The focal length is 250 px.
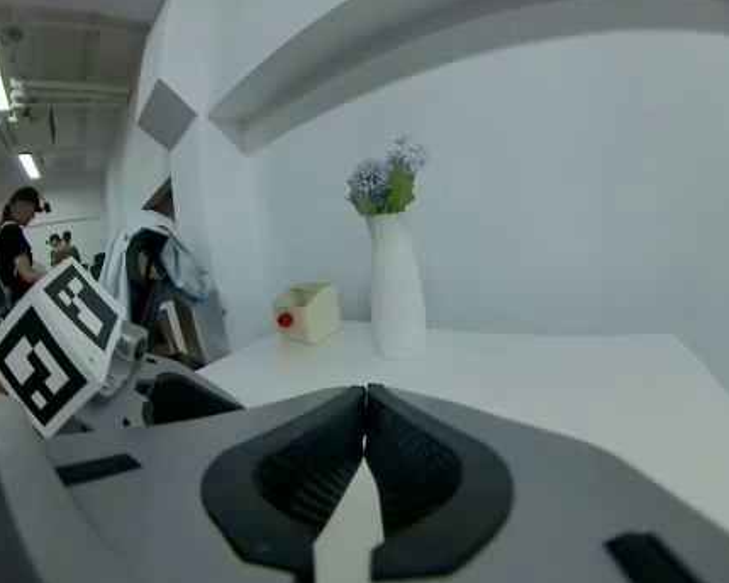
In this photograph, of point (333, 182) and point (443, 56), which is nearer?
point (443, 56)

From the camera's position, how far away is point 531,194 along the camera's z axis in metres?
0.434

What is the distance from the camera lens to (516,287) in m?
0.504

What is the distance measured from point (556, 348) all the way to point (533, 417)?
0.181m

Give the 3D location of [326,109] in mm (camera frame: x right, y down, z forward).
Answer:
(-116, -527, 632)

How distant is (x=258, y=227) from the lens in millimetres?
938

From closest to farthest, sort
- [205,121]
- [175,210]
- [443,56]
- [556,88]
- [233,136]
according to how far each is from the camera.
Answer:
[556,88] → [443,56] → [205,121] → [233,136] → [175,210]

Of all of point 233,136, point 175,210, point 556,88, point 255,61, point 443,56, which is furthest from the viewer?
point 175,210

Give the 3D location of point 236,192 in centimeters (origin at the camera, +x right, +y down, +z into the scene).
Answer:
(-48.8, -36.5, 86.7)

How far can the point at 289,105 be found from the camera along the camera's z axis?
70.1cm

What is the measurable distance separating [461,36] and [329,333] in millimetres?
741

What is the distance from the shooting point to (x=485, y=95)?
0.415 meters

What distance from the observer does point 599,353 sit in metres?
0.311

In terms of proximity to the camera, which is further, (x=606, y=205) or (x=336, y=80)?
(x=336, y=80)

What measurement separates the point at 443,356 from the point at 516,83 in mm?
560

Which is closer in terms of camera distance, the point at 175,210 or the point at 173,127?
the point at 173,127

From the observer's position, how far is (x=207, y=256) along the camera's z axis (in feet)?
2.753

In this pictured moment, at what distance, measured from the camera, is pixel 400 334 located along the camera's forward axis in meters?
0.407

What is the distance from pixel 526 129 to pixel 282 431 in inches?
23.59

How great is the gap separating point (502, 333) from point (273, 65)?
93.6cm

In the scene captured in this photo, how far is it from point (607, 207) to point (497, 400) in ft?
1.393

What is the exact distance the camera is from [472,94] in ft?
1.404

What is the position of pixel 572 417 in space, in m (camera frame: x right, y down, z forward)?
(0.225, 0.146, 0.223)
